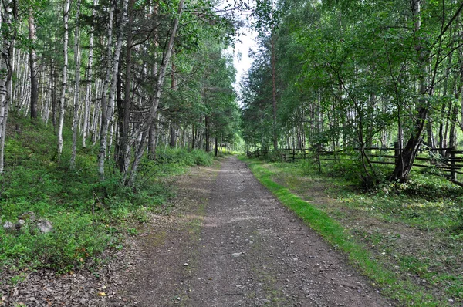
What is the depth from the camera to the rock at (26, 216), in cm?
494.3
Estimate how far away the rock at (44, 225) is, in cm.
470.7
